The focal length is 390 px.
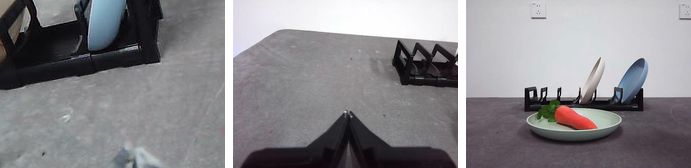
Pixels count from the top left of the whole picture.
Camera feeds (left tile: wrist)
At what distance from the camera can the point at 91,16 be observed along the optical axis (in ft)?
1.231

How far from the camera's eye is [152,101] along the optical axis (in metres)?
0.360

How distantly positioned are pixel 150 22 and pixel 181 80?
0.074 meters

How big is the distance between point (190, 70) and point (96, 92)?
0.098 m

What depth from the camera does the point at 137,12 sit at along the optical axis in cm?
38.7

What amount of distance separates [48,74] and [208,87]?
0.187 metres

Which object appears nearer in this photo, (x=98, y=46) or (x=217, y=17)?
(x=98, y=46)

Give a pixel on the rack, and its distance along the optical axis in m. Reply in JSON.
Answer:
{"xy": [50, 59], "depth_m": 0.449}

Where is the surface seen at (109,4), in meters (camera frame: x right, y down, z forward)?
(-0.003, -0.074, 0.366)

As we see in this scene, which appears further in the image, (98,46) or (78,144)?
(98,46)

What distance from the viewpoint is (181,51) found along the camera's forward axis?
41.6 cm

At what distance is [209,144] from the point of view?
294 mm

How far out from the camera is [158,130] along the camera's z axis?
0.325 metres

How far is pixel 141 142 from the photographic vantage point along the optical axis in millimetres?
318

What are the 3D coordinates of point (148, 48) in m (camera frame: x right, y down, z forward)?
(0.038, -0.037, 0.408)

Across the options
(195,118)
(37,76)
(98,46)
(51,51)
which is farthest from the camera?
(51,51)

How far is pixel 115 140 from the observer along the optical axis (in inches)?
13.02

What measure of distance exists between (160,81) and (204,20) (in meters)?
0.121
